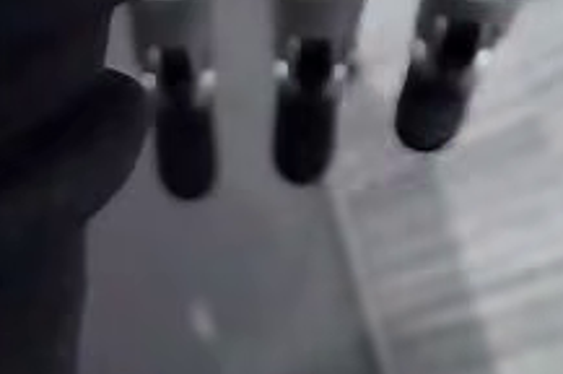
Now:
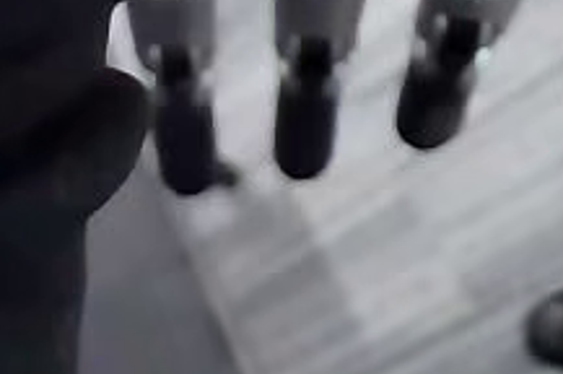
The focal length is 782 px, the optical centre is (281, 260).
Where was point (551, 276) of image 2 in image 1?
out of view
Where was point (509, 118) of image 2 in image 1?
out of view
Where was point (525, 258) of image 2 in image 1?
out of view
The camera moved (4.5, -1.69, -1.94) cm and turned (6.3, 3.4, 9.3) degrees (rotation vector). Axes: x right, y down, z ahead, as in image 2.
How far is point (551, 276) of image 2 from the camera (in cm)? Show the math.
Match in image 1: out of view, so can't triangulate
Depth ≈ 61.9 cm
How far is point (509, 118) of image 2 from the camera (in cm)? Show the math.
Match in image 1: out of view, so can't triangulate
Depth ≈ 64.4 cm
